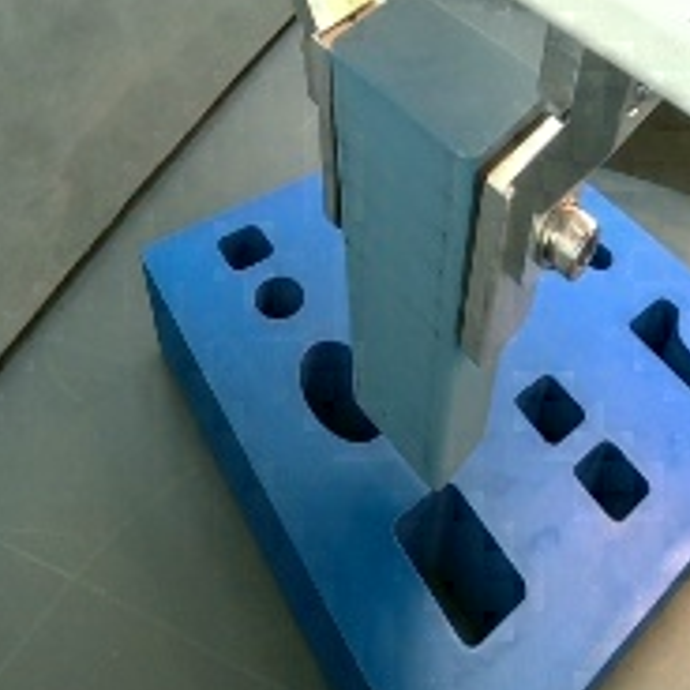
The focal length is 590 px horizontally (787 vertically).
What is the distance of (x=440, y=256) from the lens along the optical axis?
0.417 feet

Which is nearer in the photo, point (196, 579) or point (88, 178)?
point (196, 579)

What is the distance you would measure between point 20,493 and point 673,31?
28.6cm

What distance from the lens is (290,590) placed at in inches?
9.05

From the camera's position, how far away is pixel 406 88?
0.120 m

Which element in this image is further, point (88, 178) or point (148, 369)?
point (88, 178)

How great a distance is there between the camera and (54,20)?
0.370 metres

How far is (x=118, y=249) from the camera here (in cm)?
36.8

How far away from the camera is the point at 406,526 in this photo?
0.215 meters

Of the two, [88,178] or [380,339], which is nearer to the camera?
[380,339]

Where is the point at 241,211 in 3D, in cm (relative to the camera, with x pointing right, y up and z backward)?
(-5.2, 5.1, -30.6)

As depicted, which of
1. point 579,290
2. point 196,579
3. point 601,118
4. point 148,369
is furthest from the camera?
point 148,369

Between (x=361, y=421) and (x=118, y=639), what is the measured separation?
122 mm

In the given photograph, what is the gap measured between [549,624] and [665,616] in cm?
9.2

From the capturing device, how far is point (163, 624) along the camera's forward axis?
23.8 centimetres

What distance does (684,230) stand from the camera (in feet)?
1.310

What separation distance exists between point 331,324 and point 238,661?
0.366 feet

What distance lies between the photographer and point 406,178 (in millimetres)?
125

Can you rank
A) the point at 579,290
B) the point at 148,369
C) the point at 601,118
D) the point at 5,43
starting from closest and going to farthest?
the point at 601,118 → the point at 579,290 → the point at 148,369 → the point at 5,43

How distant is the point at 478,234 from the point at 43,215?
300mm

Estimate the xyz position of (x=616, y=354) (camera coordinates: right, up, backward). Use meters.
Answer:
(0.123, -0.003, -0.257)

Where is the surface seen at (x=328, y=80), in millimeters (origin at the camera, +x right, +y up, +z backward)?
(-3, 43, -130)

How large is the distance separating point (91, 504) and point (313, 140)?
0.258 m
